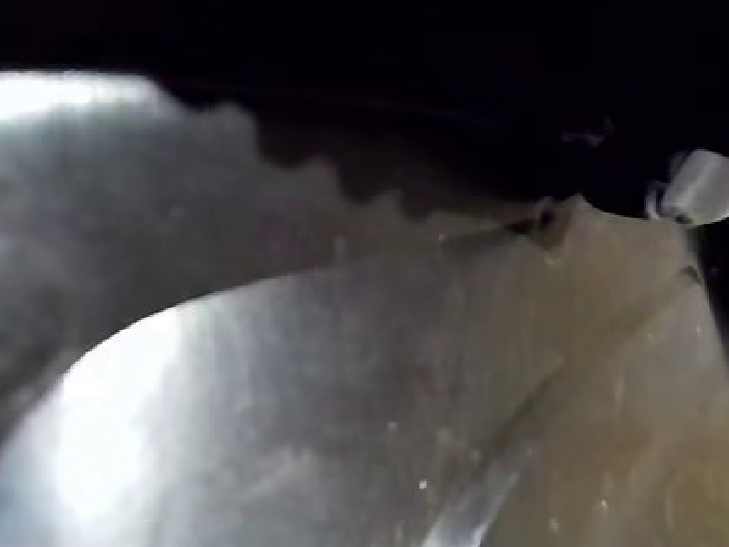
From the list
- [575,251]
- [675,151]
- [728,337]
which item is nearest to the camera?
[675,151]

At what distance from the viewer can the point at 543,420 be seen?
110 mm

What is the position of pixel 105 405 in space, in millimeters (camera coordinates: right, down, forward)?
(-42, 22, 92)

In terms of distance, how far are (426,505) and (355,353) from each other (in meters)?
0.038

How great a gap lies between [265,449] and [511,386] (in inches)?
1.96

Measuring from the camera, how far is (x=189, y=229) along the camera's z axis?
108mm

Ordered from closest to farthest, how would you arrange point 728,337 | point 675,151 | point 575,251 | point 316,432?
point 675,151, point 316,432, point 575,251, point 728,337

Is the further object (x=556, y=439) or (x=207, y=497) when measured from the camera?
(x=556, y=439)

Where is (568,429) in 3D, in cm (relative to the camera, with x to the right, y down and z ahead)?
(4.6, 3.5, 11.3)

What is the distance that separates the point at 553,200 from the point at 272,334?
2.68 inches

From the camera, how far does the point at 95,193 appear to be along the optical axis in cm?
10.2

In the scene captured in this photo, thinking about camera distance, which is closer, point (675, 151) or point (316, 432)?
point (675, 151)

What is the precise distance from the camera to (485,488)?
3.87 inches

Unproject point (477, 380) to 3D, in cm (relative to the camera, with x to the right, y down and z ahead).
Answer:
(2.3, 2.2, 10.5)

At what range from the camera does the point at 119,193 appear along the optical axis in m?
0.103

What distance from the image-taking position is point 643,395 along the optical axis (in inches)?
5.00

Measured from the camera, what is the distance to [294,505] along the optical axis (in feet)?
0.284

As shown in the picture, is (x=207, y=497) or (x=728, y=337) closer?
(x=207, y=497)

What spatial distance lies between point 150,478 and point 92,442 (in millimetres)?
11

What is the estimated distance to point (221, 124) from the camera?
0.115 meters

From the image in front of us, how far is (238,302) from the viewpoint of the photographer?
0.111 meters

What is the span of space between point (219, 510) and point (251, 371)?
0.030 m

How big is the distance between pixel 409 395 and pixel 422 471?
0.015m
